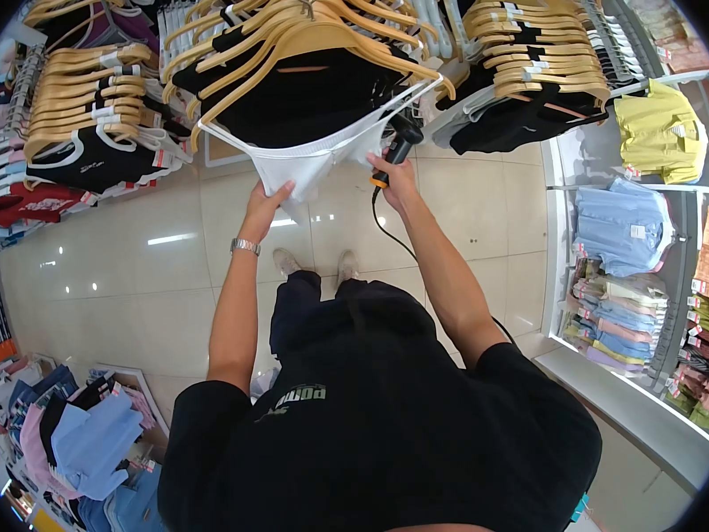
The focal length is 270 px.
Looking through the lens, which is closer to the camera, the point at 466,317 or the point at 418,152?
the point at 466,317

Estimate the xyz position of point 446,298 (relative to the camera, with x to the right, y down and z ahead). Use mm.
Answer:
(147, 52, 416)

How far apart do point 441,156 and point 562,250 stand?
977mm

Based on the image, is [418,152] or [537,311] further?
[537,311]

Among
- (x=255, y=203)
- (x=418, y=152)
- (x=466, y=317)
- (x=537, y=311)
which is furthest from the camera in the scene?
(x=537, y=311)

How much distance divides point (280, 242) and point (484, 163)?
47.03 inches

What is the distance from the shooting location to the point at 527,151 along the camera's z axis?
1338 mm

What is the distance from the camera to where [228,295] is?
42.1 centimetres

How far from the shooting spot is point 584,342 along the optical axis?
1.113m

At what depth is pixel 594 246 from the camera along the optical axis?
105.6cm

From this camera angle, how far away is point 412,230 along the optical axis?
48.3cm

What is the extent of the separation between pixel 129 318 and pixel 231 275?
166.4 cm

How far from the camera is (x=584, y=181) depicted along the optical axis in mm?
1230

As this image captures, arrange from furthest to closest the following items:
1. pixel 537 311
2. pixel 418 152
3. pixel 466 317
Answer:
pixel 537 311 > pixel 418 152 > pixel 466 317

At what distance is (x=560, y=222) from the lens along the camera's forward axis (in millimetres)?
1314

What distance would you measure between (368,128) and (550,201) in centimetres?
154.2

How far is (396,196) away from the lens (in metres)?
0.492

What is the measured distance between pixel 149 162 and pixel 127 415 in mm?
1401

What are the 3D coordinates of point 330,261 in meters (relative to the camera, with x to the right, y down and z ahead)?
(-0.121, -0.023, 1.374)

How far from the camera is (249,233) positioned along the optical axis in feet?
1.511

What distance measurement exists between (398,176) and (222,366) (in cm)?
44.1

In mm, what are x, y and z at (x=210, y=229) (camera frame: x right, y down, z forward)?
(-718, -181, 1212)

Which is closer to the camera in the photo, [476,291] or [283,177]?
[476,291]
